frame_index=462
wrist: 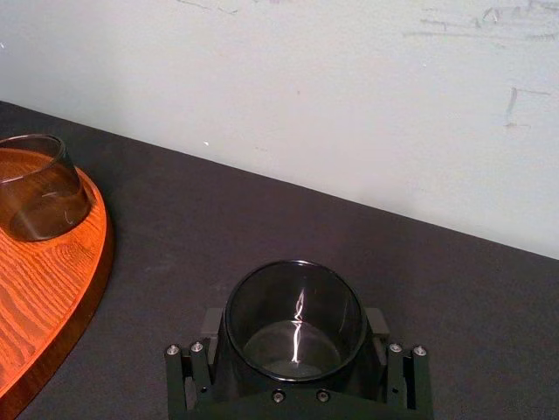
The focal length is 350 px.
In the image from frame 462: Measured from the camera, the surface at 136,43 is 336 millimeters away.
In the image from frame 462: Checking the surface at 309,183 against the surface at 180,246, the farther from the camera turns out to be the surface at 309,183.
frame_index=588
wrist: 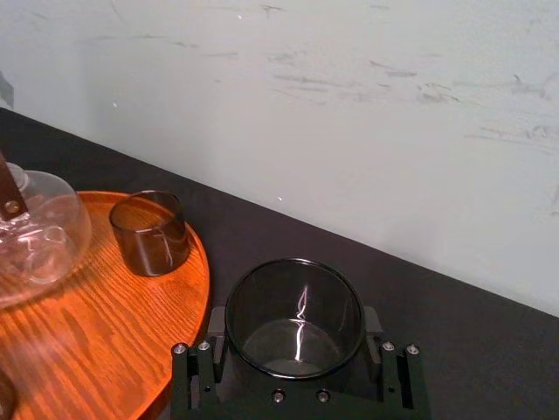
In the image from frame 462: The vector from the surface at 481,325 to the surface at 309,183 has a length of 191 millimeters.
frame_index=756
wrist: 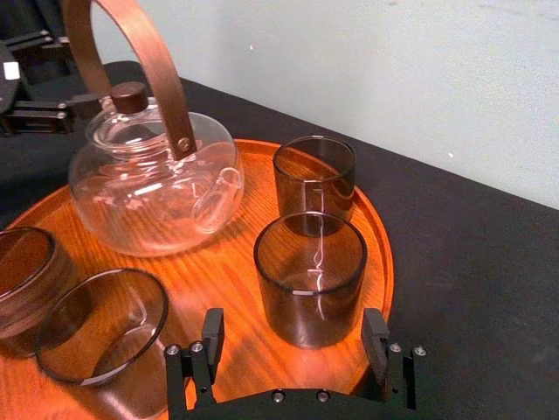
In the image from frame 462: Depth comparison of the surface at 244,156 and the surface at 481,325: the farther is the surface at 244,156.
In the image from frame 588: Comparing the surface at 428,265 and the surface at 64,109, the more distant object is the surface at 64,109.
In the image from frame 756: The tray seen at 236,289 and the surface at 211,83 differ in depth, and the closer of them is the tray seen at 236,289.
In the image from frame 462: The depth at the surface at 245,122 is 336 millimeters.
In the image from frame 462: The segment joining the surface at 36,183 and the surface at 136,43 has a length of 173 millimeters.
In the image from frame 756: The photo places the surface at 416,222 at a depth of 306 millimeters.
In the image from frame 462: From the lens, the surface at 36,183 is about 251 millimeters away.
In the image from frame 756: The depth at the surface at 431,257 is 275 millimeters.
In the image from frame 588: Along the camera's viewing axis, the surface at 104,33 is 464 millimeters out.
